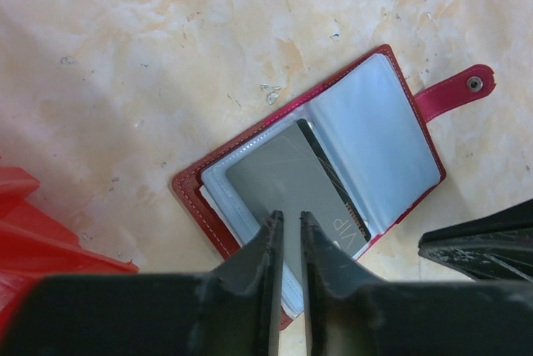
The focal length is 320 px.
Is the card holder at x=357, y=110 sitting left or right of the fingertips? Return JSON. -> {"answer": "right"}
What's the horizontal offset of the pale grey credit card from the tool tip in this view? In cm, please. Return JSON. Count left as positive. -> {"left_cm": 0.5}
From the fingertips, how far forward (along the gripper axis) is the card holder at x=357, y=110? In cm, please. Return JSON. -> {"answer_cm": 7.3}
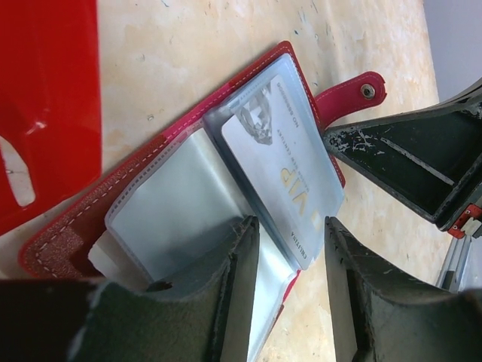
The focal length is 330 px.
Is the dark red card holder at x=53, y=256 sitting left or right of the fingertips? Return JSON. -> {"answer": "left"}
